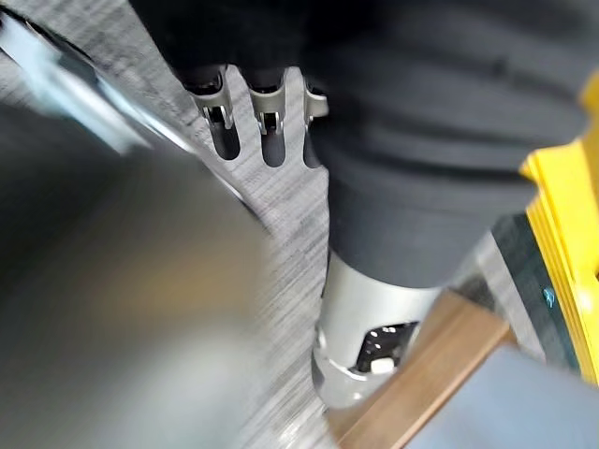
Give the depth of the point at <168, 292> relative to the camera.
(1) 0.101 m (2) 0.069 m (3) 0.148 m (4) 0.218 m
1
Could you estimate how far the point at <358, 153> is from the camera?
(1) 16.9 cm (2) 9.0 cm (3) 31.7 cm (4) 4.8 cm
2
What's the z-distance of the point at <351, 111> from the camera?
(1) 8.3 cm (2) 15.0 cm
1
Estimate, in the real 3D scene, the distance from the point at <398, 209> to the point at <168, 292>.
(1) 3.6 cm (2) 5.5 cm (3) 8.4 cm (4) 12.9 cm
3
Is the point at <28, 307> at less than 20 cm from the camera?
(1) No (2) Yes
2
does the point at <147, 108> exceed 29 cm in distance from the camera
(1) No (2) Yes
1
